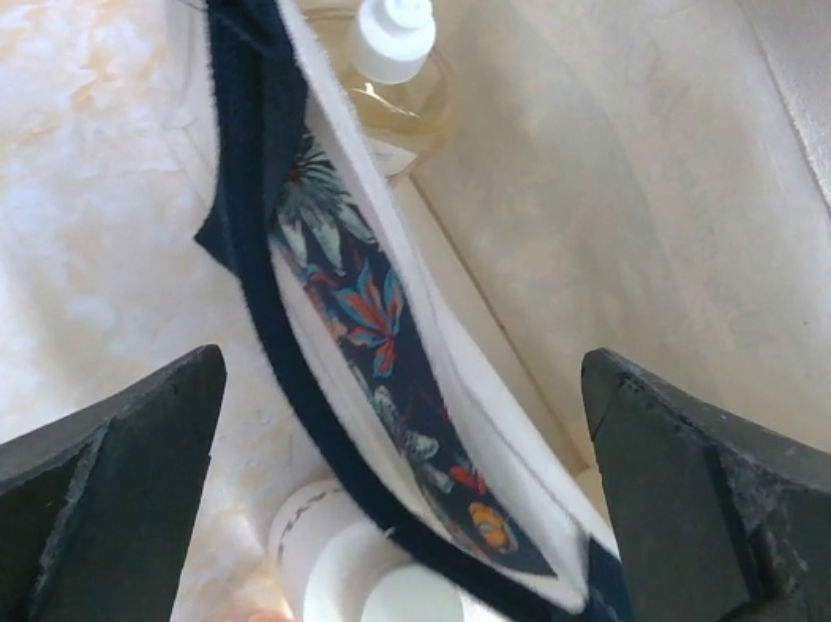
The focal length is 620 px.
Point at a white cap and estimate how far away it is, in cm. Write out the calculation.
Pixel: (394, 35)
Edges: (351, 33), (435, 33)
Size in pixels = 435 - 351 = 84 px
Real size ~ 3.1 cm
Distance from the camera = focal length * real size / size in pixels = 620 * 3.1 / 84 = 22.9 cm
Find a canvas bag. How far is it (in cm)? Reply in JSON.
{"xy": [512, 458], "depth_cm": 15.7}
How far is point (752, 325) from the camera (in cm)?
25.1
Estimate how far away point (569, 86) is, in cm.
29.1
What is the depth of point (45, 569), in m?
0.078
